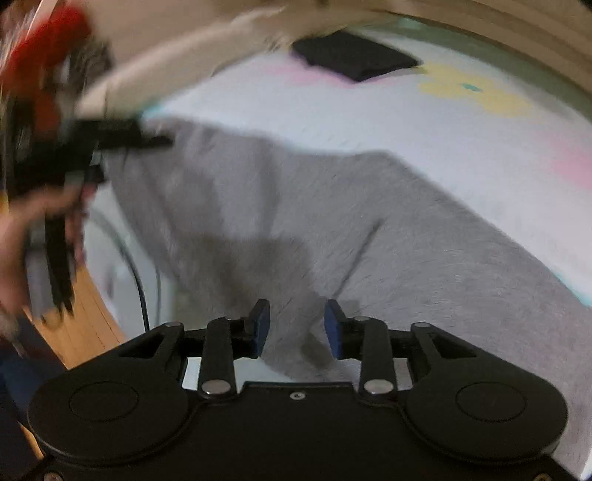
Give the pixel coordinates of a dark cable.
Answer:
[140,292]

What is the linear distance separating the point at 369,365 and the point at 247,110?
43.8 cm

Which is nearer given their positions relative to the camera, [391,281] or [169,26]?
[391,281]

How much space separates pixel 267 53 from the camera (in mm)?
608

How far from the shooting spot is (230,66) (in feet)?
1.889

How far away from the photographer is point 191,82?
536mm

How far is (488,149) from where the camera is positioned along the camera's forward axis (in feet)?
0.998

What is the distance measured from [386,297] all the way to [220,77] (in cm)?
59.2

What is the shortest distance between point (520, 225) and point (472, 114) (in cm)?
24.7

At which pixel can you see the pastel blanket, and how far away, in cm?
[370,121], 35.4 cm

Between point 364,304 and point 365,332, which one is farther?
point 364,304

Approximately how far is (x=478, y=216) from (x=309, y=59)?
498 millimetres

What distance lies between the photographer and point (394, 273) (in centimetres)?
20.3

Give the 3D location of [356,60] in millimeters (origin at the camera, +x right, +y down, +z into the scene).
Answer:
(119, -380, 460)

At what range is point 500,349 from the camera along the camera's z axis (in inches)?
6.06

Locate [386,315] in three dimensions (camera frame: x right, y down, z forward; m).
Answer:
(0.063, 0.048, 0.185)

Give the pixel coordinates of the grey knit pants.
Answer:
(370, 229)

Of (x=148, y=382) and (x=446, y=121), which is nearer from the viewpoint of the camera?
(x=148, y=382)

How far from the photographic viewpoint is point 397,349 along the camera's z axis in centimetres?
8.9

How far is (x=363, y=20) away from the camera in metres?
0.772
